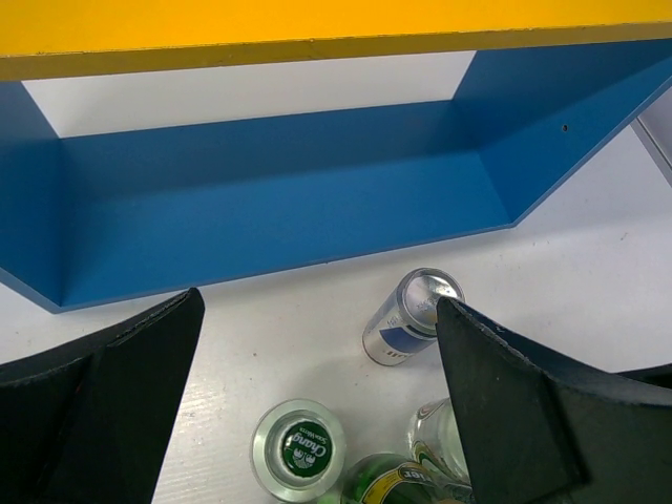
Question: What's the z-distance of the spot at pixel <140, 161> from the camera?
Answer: 45.6 centimeters

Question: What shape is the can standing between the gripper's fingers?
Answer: A cylinder

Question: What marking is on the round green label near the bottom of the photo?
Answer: It has the word "Chang" in white lettering with a small white emblem.

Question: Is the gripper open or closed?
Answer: Open

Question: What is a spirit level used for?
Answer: It is used to check whether a surface is perfectly horizontal or vertical.

